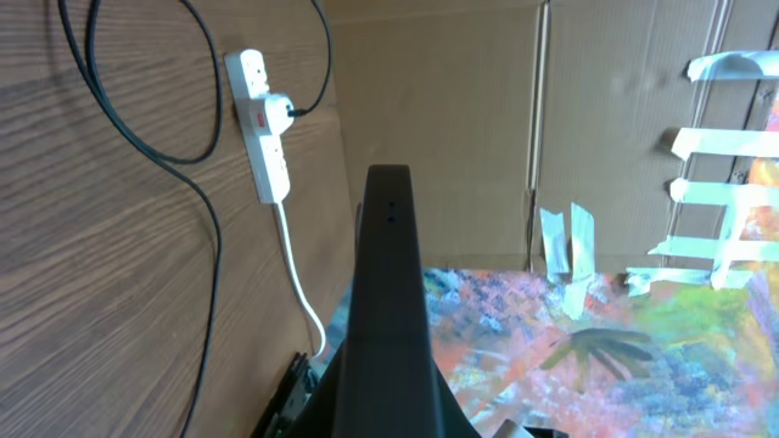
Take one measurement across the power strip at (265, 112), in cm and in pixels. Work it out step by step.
Real size ≈ 20.6 cm
Edges: (249, 49), (287, 195)
Size in pixels = √((287 − 249)² + (195 − 49)²) = 151 px
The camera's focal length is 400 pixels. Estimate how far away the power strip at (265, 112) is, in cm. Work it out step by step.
Depth = focal length × real size ÷ size in pixels = 400 × 20.6 ÷ 151 = 54.6 cm
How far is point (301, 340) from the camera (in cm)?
71.6
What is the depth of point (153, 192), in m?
0.384
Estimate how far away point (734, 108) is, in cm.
78.0
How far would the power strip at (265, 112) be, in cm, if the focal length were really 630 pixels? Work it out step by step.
Depth = focal length × real size ÷ size in pixels = 630 × 20.6 ÷ 151 = 85.9 cm
